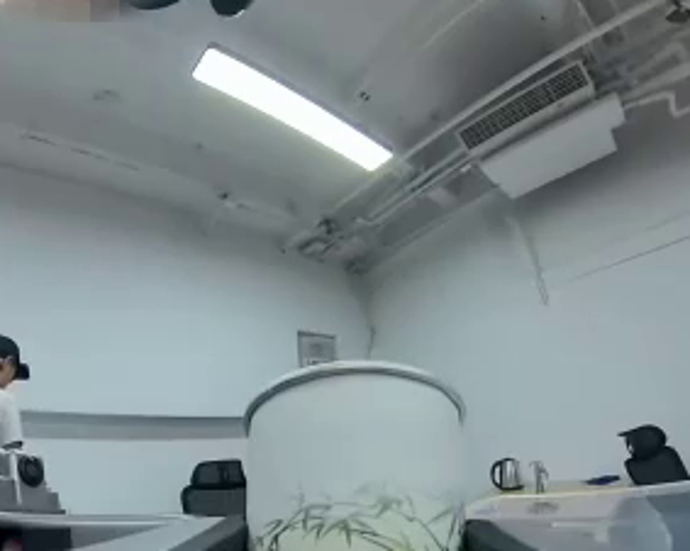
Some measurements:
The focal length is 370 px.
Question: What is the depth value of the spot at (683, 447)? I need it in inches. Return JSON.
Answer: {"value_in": 63.1}

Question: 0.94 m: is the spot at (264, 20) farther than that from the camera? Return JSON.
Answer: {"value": true}

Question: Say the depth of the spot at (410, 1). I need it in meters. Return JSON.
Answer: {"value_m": 1.982}

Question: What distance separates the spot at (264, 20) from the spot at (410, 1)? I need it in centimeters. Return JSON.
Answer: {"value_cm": 84.6}

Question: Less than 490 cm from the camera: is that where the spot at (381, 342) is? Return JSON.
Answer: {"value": true}

